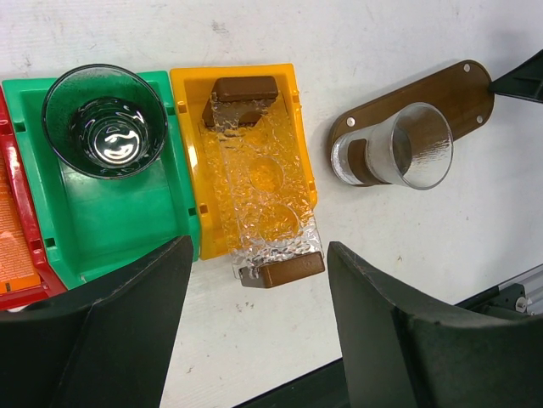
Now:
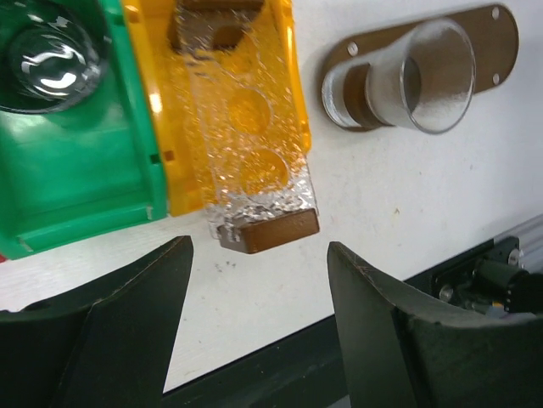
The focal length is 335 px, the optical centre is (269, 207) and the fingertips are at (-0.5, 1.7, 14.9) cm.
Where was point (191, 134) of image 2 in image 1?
[219, 192]
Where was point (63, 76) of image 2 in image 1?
[123, 150]
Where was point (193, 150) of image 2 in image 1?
[220, 205]
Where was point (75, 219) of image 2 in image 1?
[126, 260]
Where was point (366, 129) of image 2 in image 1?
[367, 186]
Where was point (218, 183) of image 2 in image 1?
[241, 231]
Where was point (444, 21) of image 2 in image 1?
[420, 103]
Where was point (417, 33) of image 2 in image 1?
[401, 113]
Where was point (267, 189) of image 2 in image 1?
[281, 237]
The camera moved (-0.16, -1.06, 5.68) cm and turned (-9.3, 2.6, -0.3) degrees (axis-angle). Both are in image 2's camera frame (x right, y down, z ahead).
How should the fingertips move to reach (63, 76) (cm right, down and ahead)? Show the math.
Same point in image 1: (123, 150)
Lens distortion: small
Without the rotation = (123, 150) rotated by (9.3, -2.6, 0.3) degrees = (98, 89)
Parallax in x = 98 - 63 = 35 px
Pixels from centre = 98 - 269 = -171 px
Depth = (focal length × move right - pixels from centre × move ahead) / parallax = (335 × (-0.16) - (-171) × 5.68) / 35 = (-53.6 - (-971.28)) / 35 = 917.68 / 35 = 26.2 cm
Right of the camera ≈ -16.4 cm
Down from the camera ≈ -10.4 cm
From the fingertips = (right, down, depth) - fingertips = (-16.4, -10.4, 26.2) - (-0.5, 1.7, 14.9) = (-15.9, -12.1, 11.3) cm
If I closed now, would that point be between the fingertips? no
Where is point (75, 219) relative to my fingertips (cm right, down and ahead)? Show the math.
Same point in image 1: (126, 260)
Lens distortion: small
Without the rotation = (126, 260) rotated by (9.3, -2.6, 0.3) degrees = (109, 205)
Parallax in x = 109 - 75 = 34 px
Pixels from centre = 109 - 269 = -160 px
Depth = (focal length × move right - pixels from centre × move ahead) / parallax = (335 × (-0.16) - (-160) × 5.68) / 34 = (-53.6 - (-908.8)) / 34 = 855.2 / 34 = 25.2 cm
Right of the camera ≈ -14.8 cm
Down from the camera ≈ 0.9 cm
From the fingertips = (right, down, depth) - fingertips = (-14.8, 0.9, 25.2) - (-0.5, 1.7, 14.9) = (-14.3, -0.8, 10.3) cm
If I closed now, would that point be between the fingertips? no
